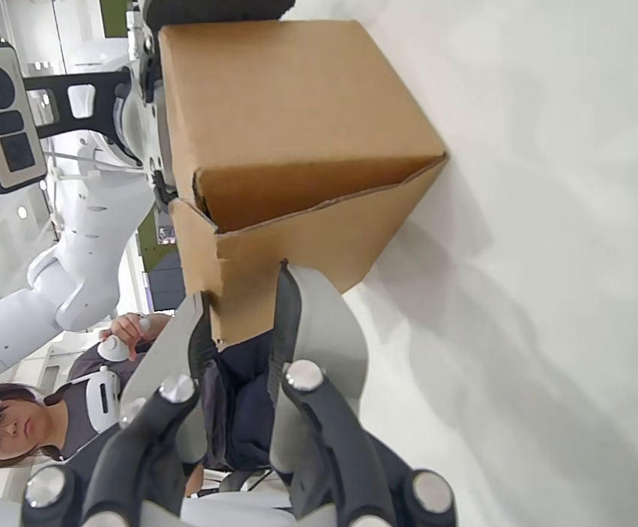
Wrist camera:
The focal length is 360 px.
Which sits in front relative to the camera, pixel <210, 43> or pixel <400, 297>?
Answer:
Pixel <210, 43>.
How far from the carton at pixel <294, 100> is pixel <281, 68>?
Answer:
I get 17 mm.
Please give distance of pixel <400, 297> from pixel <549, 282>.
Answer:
They're about 64 mm apart.
